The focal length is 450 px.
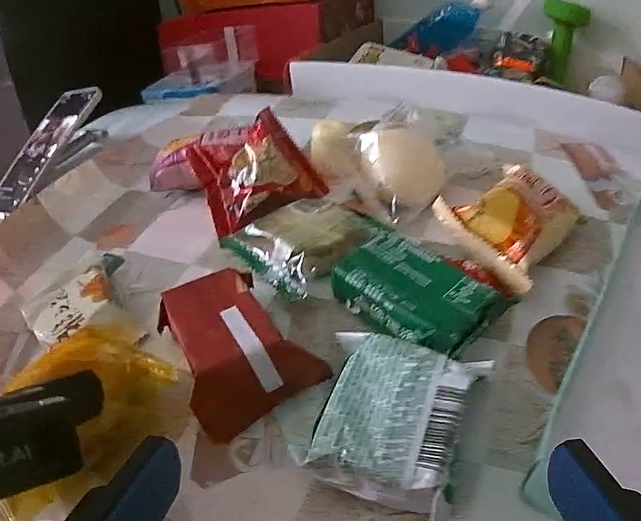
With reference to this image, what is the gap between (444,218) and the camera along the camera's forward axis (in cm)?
22.9

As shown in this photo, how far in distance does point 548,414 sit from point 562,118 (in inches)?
12.63

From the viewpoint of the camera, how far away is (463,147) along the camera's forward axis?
284 mm

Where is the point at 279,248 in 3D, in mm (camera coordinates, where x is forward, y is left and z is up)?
(235, 22, 7)

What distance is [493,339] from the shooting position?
0.656 feet

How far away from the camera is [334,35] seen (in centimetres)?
59.0

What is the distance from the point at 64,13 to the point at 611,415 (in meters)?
0.763

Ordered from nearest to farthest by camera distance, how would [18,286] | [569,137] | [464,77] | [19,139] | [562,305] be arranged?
[562,305], [18,286], [569,137], [464,77], [19,139]

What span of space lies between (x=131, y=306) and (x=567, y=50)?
64.7 centimetres

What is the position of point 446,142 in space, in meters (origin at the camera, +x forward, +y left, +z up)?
(0.285, -0.083, 0.081)

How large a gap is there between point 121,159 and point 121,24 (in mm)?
397

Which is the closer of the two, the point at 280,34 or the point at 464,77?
the point at 464,77

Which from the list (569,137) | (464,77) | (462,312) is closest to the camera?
(462,312)

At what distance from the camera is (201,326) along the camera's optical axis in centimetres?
19.1

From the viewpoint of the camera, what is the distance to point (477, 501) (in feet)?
0.465

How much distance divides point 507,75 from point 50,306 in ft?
1.812

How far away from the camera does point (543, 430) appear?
0.160m

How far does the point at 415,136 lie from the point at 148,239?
0.631 feet

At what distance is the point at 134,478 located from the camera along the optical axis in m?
0.081

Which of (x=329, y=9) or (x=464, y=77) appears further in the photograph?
(x=329, y=9)

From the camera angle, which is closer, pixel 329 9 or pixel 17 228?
pixel 17 228

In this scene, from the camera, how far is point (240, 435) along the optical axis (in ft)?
0.578

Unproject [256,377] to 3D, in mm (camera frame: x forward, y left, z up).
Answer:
(176, 26, -47)
